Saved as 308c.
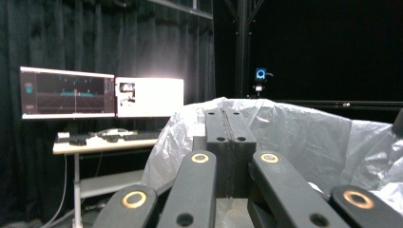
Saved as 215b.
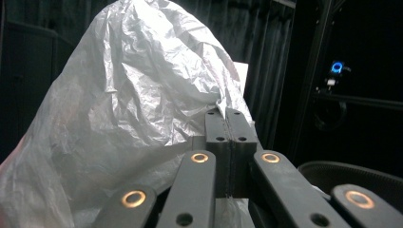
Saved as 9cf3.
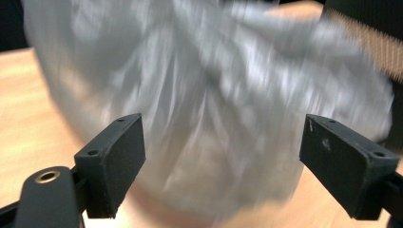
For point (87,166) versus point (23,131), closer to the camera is point (87,166).
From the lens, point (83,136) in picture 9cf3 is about 0.25 m away.
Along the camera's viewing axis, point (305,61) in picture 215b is 1.46 m out.
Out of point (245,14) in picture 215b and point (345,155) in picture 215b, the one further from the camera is point (245,14) in picture 215b.
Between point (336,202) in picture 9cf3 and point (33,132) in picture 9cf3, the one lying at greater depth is point (33,132) in picture 9cf3.
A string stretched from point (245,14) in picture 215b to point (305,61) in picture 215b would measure 1.07 m.
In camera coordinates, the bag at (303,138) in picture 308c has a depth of 0.24 m.
